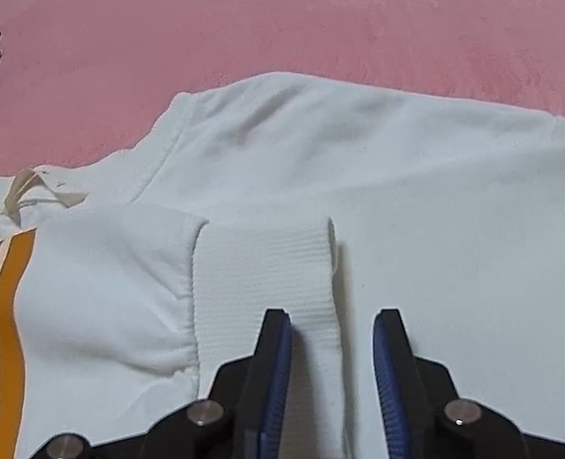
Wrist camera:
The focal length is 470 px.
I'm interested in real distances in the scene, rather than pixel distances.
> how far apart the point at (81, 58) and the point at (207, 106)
approximately 16.8 centimeters
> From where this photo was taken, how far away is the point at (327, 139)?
approximately 16.6 centimeters
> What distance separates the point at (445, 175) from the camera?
approximately 14.1 centimeters
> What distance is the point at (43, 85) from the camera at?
approximately 31.1 centimeters
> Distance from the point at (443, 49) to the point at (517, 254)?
approximately 9.7 centimeters
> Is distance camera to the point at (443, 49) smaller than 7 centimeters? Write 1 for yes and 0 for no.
0
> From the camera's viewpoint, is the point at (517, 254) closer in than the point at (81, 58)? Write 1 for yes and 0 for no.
1
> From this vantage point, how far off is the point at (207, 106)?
approximately 20.1 centimeters
